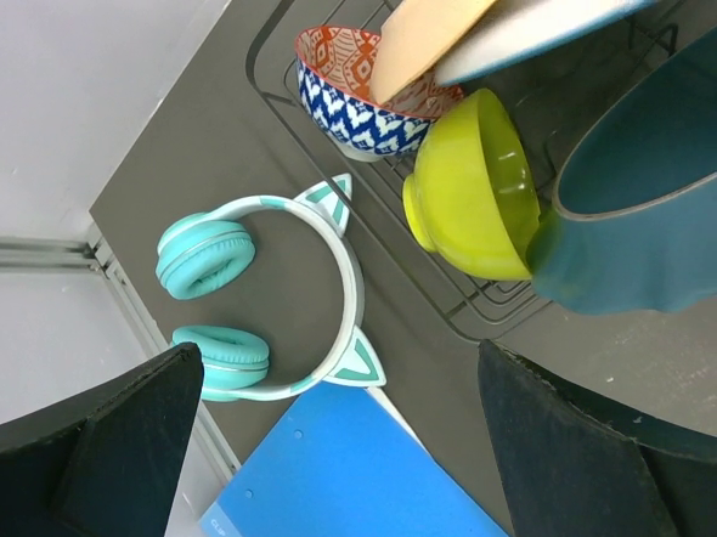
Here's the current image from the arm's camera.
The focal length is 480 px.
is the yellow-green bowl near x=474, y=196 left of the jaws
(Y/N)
N
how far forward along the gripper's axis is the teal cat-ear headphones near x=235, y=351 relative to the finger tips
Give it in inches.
5.4 inches.
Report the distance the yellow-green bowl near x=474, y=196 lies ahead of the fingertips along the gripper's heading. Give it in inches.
Close to 4.2 inches.
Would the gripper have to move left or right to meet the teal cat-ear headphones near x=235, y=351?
Left, no doubt.
